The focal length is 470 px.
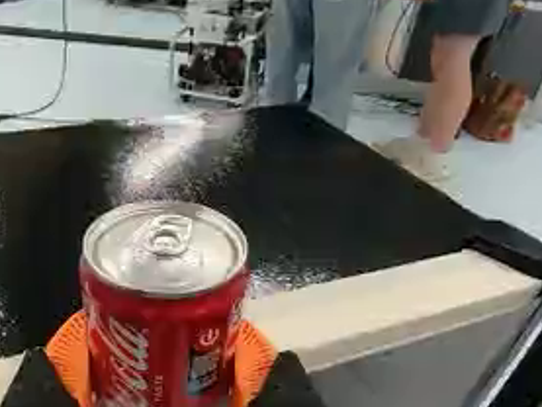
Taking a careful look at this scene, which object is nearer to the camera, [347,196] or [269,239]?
[269,239]

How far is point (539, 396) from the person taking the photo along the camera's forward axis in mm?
413

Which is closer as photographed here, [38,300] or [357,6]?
[38,300]

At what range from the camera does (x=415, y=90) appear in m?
3.600

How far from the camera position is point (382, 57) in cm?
356.7

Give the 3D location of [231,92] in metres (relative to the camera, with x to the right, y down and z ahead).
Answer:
(-0.250, -0.657, 2.941)

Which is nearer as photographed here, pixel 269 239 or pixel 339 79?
pixel 269 239

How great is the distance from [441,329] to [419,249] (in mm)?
77

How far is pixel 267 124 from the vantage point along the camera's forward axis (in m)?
0.609

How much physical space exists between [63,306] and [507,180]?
2683 millimetres

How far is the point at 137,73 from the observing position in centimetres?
343.4

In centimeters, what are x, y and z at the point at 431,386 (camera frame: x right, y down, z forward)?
(15.3, 18.0, 48.2)

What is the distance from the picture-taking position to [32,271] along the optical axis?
12.39 inches

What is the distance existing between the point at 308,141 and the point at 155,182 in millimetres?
206

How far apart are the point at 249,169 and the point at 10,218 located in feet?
0.792

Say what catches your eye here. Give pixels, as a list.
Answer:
- red metal cylinder (153,374)

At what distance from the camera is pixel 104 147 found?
50.1cm

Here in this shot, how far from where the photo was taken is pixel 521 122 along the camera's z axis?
353.4 cm
